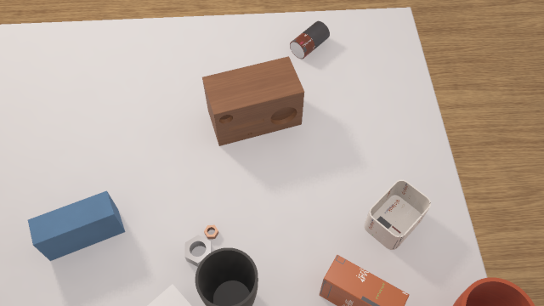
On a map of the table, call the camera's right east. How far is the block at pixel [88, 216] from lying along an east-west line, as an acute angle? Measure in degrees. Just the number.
24
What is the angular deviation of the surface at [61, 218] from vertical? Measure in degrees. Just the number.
90
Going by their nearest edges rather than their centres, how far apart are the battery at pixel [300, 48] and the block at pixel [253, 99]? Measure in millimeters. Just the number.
63
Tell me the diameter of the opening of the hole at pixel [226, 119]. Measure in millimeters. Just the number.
19
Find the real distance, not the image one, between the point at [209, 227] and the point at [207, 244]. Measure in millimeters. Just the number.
28
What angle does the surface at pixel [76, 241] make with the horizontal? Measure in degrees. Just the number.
90
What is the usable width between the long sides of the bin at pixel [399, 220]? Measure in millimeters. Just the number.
49
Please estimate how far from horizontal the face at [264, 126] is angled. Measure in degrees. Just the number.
89
